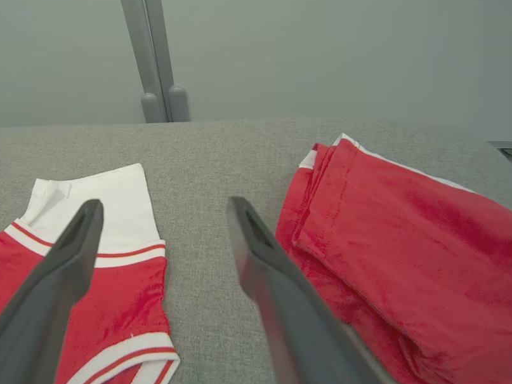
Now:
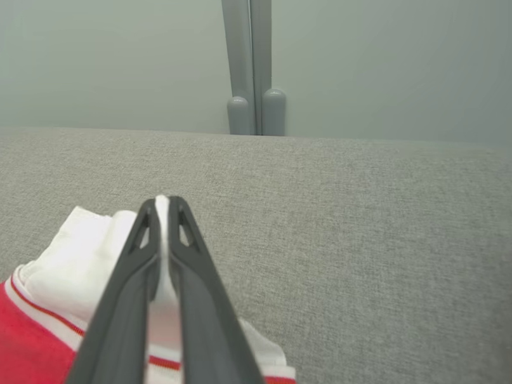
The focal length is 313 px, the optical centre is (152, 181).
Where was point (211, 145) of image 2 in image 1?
[121, 131]
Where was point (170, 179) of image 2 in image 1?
[93, 157]
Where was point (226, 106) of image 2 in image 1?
[140, 101]
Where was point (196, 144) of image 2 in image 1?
[111, 131]
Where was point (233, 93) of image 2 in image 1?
[145, 91]
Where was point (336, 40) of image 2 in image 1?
[214, 47]
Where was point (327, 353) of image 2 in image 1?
[184, 235]
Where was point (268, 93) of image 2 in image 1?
[171, 89]
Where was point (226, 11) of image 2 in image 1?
[129, 25]
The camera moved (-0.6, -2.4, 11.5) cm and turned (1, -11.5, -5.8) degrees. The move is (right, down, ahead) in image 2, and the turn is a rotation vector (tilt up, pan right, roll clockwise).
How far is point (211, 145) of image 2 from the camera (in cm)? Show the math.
In image 1: (121, 131)
Lens distortion: small
Without the rotation = (121, 131) rotated by (-1, 11.5, 5.8) degrees = (189, 137)
Disparity in x = 189 - 211 = -22 px
Pixels from centre = 189 - 152 = 37 px
Depth = (focal length × move right - pixels from centre × move ahead) / disparity = (313 × (-0.6) - 37 × 11.5) / (-22) = (-187.8 - 425.5) / (-22) = -613.3 / (-22) = 27.9 cm
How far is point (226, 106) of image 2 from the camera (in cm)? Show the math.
In image 1: (140, 101)
Lens distortion: small
Without the rotation = (140, 101) rotated by (-1, 11.5, 5.8) degrees = (211, 108)
Disparity in x = 211 - 226 = -15 px
Pixels from centre = 211 - 152 = 59 px
Depth = (focal length × move right - pixels from centre × move ahead) / disparity = (313 × (-0.6) - 59 × 11.5) / (-15) = (-187.8 - 678.5) / (-15) = -866.3 / (-15) = 57.8 cm
